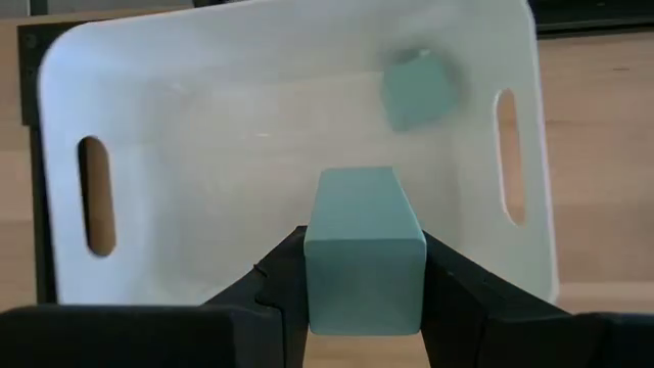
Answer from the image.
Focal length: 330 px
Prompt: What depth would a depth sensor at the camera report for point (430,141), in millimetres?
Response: Point (430,141) has a depth from the camera of 204 mm.

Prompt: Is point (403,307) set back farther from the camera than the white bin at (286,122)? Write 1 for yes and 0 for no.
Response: 0

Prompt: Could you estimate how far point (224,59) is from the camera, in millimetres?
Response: Relative to the camera, point (224,59) sits at a depth of 186 mm.

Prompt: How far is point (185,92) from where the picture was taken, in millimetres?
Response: From the look of it, point (185,92) is 202 mm from the camera.

